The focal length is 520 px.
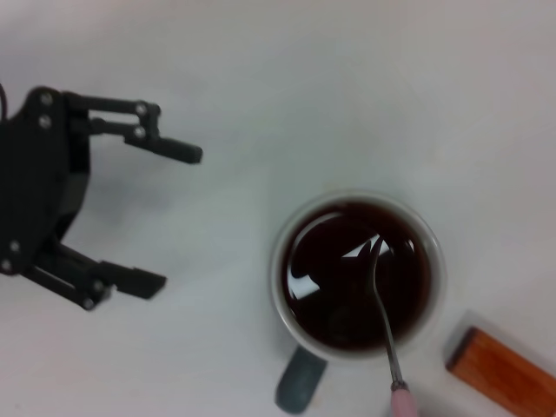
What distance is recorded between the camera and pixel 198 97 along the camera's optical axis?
33.8 centimetres

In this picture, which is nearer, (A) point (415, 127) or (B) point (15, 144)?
(B) point (15, 144)

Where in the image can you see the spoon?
[386,324]

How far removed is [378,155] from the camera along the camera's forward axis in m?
0.33

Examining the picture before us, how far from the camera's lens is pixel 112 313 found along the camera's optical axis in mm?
330

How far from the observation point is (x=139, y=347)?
326 mm

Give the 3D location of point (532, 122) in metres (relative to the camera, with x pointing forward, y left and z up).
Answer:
(0.320, -0.150, 0.053)

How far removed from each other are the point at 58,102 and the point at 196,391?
0.18m

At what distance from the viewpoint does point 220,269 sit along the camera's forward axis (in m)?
0.33

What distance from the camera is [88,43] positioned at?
348mm

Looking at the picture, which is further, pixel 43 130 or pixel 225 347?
pixel 225 347

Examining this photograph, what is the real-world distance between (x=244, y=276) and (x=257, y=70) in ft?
0.43

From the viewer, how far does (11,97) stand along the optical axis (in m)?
0.35

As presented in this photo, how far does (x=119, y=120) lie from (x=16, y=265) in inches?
4.91

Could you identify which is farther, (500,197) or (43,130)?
(500,197)

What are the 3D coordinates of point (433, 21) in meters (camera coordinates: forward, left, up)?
(0.331, -0.093, 0.117)

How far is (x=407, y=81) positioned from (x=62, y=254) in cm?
22.2

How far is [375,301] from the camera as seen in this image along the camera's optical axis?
11.91 inches
